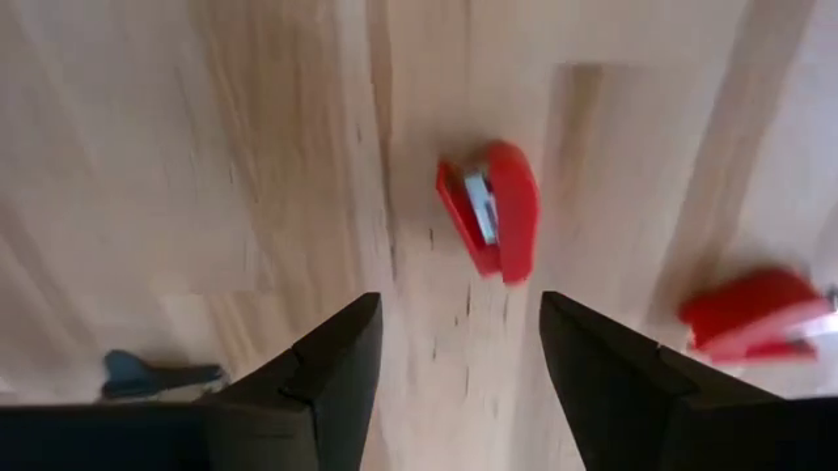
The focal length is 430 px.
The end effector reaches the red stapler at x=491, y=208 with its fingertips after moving 0.01 m to the right, 0.02 m up and 0.02 m forward.
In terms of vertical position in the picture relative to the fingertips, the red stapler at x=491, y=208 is further up.
